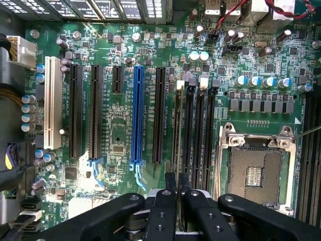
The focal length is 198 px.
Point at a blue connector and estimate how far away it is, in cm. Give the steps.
Location: (137, 116)
Opposite edges: (136, 66), (138, 185)
Size in pixels = sqrt((138 - 136)^2 + (185 - 66)^2) = 119 px
Real size: about 10.8 cm
Distance = focal length * real size / size in pixels = 198 * 10.8 / 119 = 18.0 cm
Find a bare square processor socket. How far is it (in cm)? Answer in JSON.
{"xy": [255, 165], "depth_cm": 18.9}
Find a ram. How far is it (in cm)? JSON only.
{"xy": [177, 140], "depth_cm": 18.9}
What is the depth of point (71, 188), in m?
0.20
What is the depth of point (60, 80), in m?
0.18
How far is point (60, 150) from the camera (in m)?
0.20
